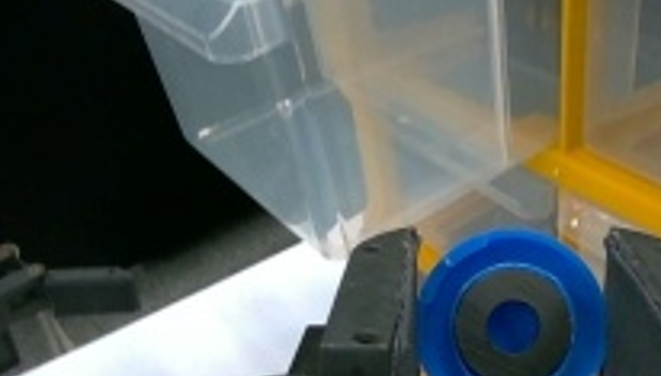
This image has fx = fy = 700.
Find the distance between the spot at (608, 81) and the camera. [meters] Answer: 0.204 meters
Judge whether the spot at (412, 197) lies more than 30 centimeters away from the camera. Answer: nope
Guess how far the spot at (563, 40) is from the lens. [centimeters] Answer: 20.7 centimeters
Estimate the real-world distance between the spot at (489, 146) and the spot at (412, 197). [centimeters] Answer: 3.0 centimeters
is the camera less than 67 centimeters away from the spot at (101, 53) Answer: nope
